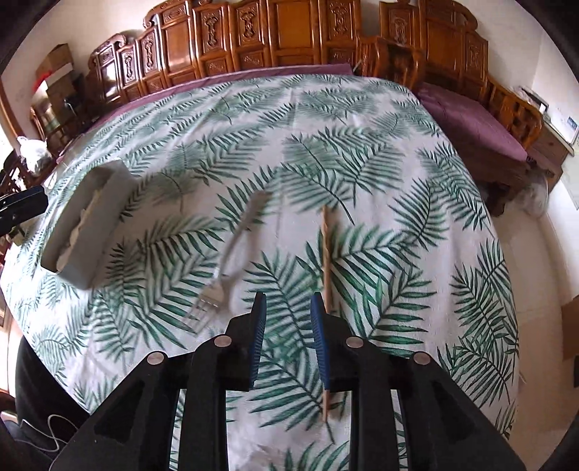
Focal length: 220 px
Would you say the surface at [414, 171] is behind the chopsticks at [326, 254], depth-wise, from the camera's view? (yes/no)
Yes.
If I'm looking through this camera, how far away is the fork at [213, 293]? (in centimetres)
20.0
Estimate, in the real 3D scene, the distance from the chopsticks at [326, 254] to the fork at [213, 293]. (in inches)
4.5
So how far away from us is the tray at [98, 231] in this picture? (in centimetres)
22.8
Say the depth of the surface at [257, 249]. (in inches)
8.7
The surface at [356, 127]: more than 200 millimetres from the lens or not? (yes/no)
Yes.
